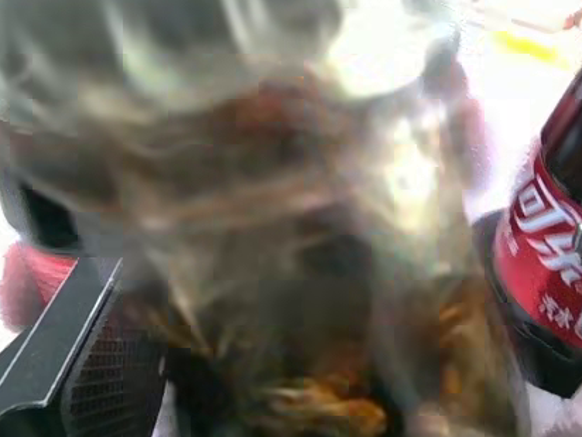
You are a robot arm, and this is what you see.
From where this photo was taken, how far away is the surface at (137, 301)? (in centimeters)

Looks like 7.5 centimeters.

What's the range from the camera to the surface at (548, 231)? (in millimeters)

Maybe 127 millimeters.

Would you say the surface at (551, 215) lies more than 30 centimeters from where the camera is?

No

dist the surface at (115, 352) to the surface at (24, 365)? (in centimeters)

Around 1.1 centimeters.

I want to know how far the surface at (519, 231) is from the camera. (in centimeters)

Depth: 13.8 centimeters.

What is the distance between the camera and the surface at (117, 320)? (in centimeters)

About 7.0 centimeters.

